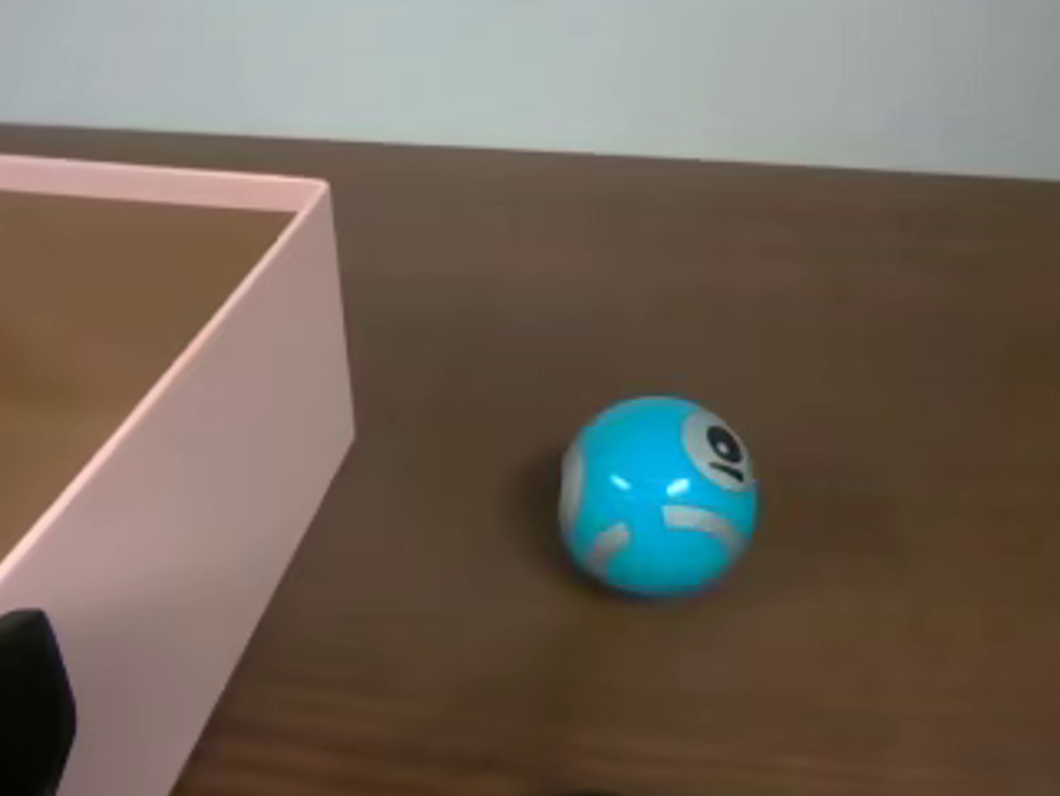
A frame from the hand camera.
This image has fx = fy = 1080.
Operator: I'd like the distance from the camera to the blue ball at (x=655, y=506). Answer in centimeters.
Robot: I'd estimate 29.7 cm.
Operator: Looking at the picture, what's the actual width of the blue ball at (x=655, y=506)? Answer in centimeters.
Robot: That'd be about 5.5 cm.
